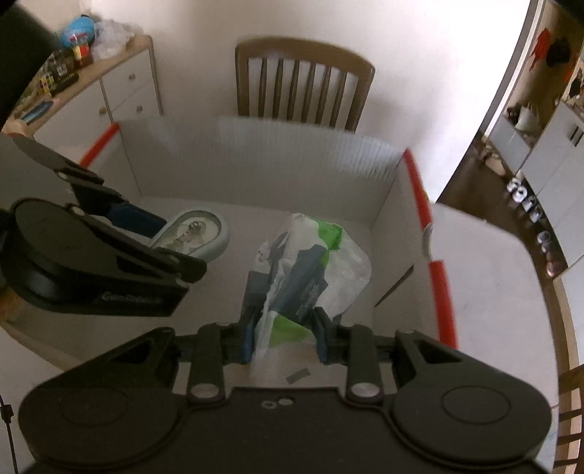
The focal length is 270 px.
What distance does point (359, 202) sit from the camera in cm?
26.6

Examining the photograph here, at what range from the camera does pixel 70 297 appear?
0.225 feet

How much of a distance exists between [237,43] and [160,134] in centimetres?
76.2

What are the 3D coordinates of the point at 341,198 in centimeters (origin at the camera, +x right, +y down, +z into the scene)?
(5.5, -5.1, 26.7)

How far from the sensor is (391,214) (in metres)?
0.222

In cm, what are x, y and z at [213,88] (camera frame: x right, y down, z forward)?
(-27.3, -59.8, 86.0)

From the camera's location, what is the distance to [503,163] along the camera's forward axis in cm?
178.4

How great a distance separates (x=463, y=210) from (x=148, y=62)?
1.864m

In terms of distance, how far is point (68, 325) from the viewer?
18.7cm

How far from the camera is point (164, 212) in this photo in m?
0.279

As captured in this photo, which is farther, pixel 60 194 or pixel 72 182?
pixel 72 182

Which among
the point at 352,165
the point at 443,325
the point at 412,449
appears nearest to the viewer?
the point at 412,449

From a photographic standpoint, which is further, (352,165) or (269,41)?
(269,41)

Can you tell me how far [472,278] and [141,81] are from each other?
106.9 centimetres

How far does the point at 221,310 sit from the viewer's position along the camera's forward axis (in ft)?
0.727

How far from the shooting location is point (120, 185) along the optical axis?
0.794 ft

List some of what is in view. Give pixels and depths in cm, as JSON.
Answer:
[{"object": "crumpled plastic packet", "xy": [310, 270], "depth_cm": 12.4}]

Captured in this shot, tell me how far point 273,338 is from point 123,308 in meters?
0.064
